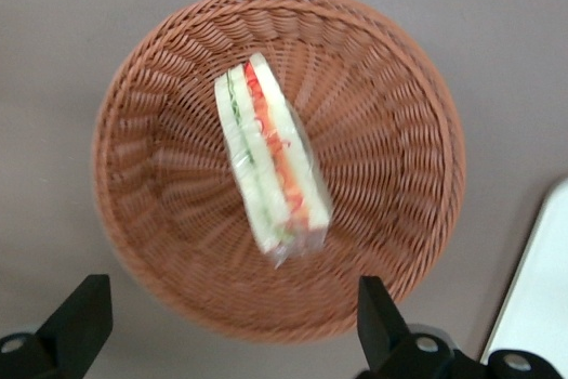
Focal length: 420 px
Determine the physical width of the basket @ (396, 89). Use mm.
287 mm, roughly.

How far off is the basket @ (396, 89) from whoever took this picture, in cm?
Roughly 33.3 cm from the viewpoint.

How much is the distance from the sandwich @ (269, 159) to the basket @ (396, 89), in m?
I'd say 0.126 m.

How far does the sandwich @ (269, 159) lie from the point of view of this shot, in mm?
That's 279 mm.

